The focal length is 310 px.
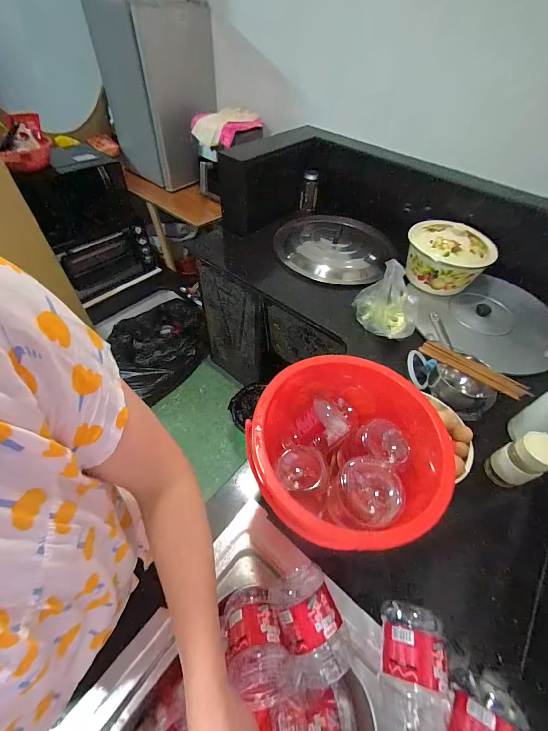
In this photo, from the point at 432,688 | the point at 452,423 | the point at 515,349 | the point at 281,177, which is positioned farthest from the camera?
the point at 281,177

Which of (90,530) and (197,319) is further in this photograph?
(197,319)

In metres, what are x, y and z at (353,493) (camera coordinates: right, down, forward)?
(0.115, 0.185, 0.445)

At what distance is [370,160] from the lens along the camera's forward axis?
1.083 m

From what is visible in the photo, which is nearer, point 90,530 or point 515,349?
point 90,530

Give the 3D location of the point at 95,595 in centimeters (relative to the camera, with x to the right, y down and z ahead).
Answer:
(-16.2, 20.8, 27.7)

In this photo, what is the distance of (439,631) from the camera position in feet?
1.446

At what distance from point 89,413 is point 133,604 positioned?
0.480m

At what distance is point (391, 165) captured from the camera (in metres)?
1.080

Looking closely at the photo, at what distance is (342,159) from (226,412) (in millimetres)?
1166

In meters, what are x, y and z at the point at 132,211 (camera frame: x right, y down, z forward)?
(-0.657, -0.716, 1.426)

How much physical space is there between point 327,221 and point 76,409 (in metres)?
1.267

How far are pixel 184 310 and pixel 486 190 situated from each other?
136.2 cm

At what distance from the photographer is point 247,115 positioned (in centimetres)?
117.0

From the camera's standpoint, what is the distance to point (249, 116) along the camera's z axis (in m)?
1.169

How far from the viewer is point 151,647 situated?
0.489 m

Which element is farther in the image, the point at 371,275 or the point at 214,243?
the point at 214,243

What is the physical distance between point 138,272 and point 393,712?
1.877 meters

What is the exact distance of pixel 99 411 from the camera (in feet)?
0.792

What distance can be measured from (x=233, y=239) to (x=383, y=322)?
102.0 centimetres

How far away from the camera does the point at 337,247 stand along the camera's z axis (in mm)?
1111

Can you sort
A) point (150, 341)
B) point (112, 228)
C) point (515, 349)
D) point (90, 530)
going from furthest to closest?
point (150, 341)
point (112, 228)
point (515, 349)
point (90, 530)

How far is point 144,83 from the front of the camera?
1.173m
